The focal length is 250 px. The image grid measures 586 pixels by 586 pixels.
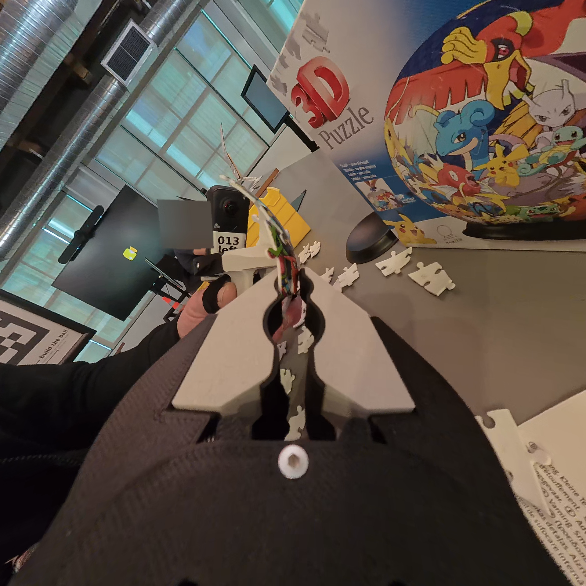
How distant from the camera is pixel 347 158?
0.194 metres

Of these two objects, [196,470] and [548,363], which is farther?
[548,363]

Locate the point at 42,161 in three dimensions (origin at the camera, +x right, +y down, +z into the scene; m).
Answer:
(-3.310, -1.739, 3.254)

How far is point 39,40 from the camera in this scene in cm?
210.5

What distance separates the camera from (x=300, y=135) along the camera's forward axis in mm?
1753

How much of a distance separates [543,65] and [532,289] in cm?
11.6

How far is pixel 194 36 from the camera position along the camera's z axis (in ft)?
12.597

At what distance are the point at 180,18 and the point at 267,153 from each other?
1.987 meters

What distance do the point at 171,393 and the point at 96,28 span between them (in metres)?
4.796

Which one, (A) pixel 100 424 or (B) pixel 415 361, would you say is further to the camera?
(A) pixel 100 424

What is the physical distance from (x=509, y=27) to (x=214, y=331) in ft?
0.486

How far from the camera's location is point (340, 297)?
10.5cm

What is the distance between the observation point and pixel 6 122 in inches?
91.98

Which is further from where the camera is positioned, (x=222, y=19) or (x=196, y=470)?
(x=222, y=19)

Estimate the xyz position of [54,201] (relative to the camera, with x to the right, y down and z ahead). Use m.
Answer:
(-3.659, -1.409, 3.776)

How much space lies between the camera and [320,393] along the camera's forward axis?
0.071 m

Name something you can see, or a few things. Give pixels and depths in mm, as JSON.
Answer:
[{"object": "black wall screen", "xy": [104, 253], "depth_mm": 3214}]

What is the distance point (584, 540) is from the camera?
0.090 m
